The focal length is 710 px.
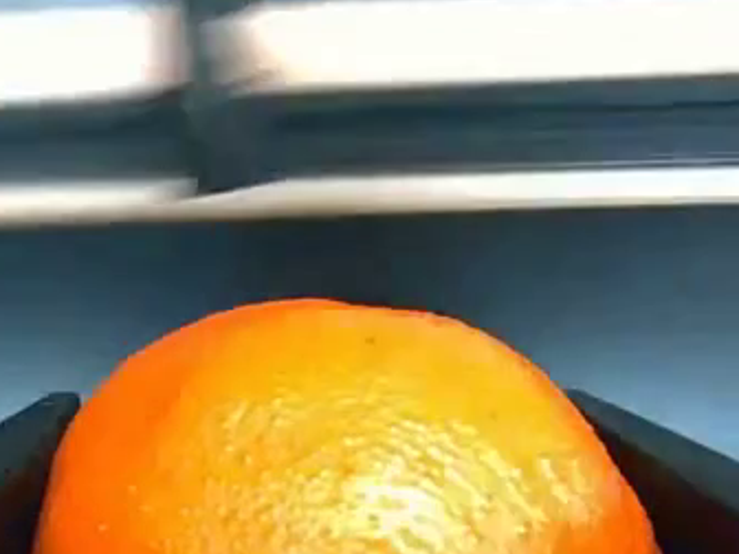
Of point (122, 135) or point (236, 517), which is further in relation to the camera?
point (122, 135)

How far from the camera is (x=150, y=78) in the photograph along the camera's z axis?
0.535 feet

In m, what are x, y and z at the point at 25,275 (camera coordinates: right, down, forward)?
(-0.090, -0.001, 0.175)

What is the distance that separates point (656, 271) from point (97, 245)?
0.137m

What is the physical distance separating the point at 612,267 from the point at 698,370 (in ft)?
0.105

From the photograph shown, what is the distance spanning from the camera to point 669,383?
0.182 meters

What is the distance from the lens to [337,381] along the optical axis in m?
0.073

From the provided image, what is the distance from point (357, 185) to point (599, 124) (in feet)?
0.189

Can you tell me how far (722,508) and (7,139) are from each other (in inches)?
6.43

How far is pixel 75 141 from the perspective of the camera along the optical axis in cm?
16.4

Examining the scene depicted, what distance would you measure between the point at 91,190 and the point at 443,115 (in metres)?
0.089

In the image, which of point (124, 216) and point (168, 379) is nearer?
point (168, 379)

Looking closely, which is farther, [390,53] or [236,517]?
[390,53]

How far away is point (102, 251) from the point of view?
0.576 feet

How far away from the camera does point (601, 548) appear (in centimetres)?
7.2

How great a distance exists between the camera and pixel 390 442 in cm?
6.9

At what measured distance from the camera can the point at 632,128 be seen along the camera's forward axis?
180 mm

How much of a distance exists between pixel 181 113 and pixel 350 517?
0.125 meters

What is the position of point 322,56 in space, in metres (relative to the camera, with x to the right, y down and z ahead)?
(-0.012, -0.052, 0.171)

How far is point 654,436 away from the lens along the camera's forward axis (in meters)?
0.095

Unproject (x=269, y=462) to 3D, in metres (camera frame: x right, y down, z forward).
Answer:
(-0.010, 0.018, 0.066)
